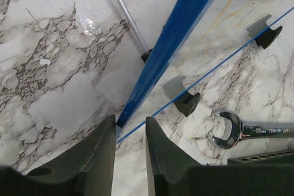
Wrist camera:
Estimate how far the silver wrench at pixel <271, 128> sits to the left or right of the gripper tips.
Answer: 0.163 m to the right
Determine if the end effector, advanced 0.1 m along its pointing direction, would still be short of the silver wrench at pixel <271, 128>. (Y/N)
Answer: N
